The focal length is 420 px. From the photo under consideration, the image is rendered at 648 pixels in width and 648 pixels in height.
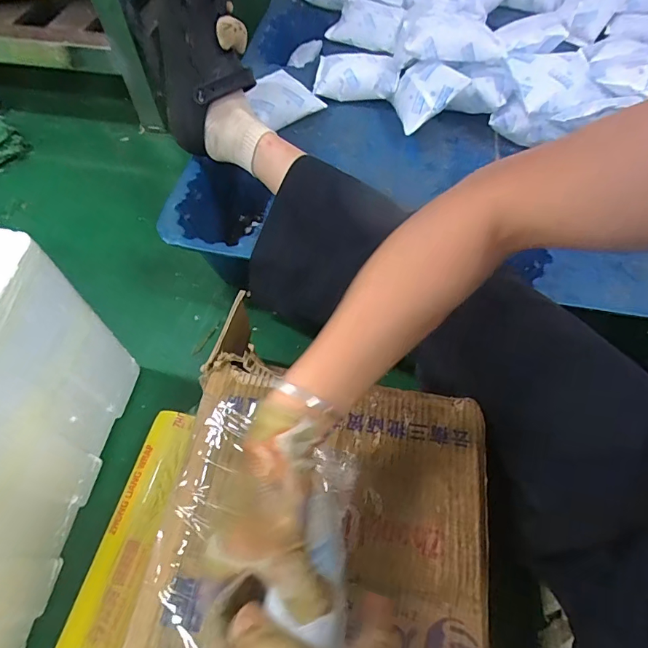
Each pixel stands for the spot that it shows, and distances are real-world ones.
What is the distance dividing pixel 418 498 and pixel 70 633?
37.9cm

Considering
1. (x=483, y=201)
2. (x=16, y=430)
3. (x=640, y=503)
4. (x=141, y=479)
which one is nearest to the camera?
(x=483, y=201)

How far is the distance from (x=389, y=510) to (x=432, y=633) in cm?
9.1

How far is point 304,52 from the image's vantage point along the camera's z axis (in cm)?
91.2

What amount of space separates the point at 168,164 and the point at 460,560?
0.874 m

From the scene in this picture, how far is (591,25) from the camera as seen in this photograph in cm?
88.5

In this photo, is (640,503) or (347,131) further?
(347,131)

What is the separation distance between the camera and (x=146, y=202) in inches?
33.88

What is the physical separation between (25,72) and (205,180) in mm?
641

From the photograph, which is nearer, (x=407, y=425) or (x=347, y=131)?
(x=407, y=425)

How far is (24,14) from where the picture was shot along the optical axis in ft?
2.919

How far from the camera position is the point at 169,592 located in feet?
1.126

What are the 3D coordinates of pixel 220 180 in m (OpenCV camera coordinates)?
(-0.195, -0.271, 0.799)

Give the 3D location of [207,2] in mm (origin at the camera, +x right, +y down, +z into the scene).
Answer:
(-150, -415, 549)

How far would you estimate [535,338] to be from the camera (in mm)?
442

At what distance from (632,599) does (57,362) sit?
1.908 feet

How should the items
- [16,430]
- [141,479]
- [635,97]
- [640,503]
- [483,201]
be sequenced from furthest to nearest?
1. [635,97]
2. [141,479]
3. [16,430]
4. [640,503]
5. [483,201]

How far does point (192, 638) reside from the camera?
1.072 ft

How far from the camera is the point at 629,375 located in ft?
1.335

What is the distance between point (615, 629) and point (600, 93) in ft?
2.263

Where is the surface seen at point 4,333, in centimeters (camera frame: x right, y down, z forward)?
(-28.6, 0.9, 38.0)

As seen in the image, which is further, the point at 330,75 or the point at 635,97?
the point at 330,75

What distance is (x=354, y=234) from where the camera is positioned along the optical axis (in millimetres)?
536
